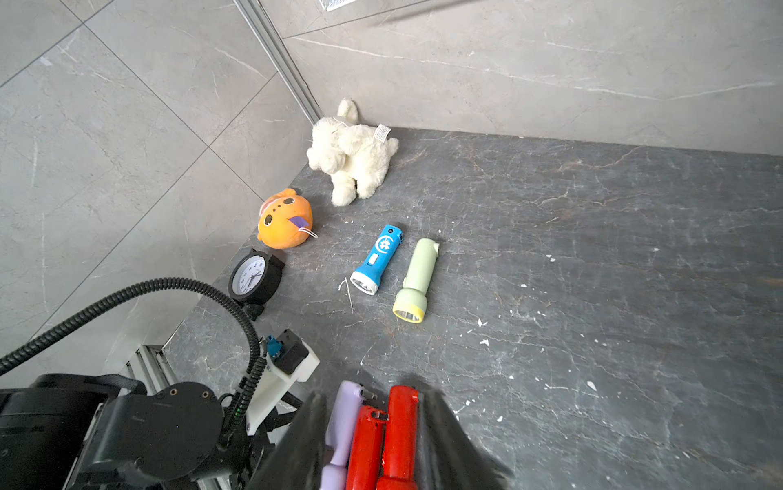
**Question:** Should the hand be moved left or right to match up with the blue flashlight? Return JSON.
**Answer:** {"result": "left"}

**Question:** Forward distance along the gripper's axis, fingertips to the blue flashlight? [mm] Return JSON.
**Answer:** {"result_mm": 304}

